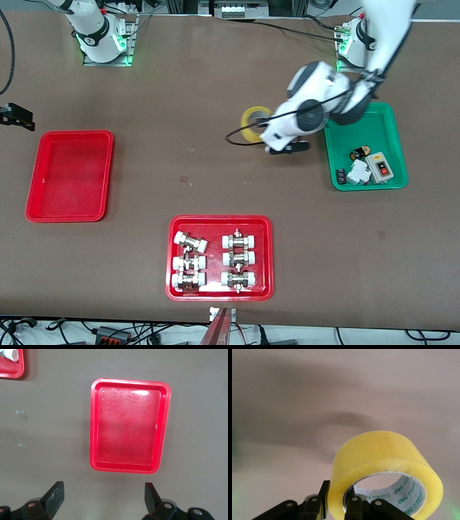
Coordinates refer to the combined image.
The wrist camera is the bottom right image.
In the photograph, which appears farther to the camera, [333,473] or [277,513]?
[333,473]

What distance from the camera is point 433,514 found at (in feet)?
1.484

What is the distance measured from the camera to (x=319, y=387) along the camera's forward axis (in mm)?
218

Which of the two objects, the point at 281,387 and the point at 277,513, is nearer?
the point at 277,513

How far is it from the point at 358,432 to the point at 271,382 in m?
0.167

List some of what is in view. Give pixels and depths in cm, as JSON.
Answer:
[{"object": "tape", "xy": [382, 463], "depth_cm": 10.6}]

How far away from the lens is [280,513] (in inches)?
3.85

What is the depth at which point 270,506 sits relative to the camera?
379mm

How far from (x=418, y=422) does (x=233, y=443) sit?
357 mm

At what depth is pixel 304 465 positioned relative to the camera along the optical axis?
303mm

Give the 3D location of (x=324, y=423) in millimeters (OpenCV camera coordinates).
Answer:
(-41, -23, 252)

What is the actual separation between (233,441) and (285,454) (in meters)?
0.098

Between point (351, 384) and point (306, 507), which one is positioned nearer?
point (306, 507)

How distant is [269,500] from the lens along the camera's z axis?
1.197ft

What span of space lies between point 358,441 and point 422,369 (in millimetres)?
171

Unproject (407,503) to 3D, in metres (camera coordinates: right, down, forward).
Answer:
(0.066, 0.073, 0.148)

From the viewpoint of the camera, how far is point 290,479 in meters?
0.326

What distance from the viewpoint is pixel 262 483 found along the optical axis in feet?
1.072
